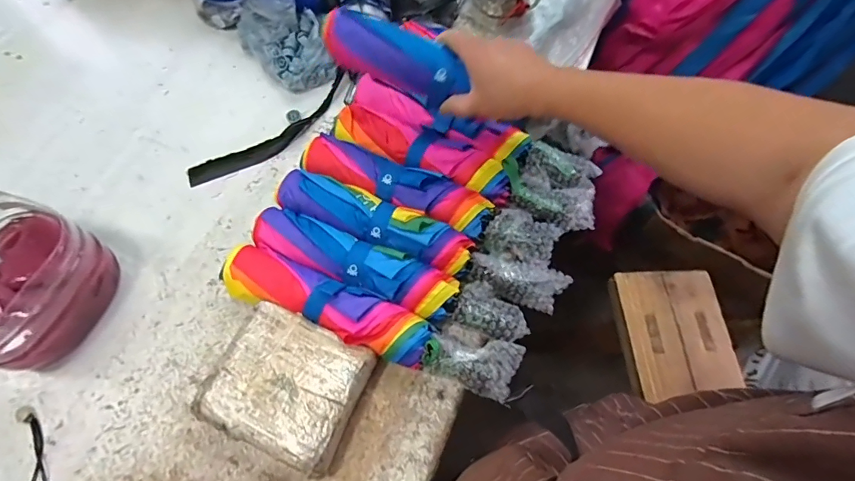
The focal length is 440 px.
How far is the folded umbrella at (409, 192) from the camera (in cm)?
50.1
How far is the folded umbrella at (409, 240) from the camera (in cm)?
48.2
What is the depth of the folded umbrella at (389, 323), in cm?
44.7
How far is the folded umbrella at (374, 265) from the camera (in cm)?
47.0
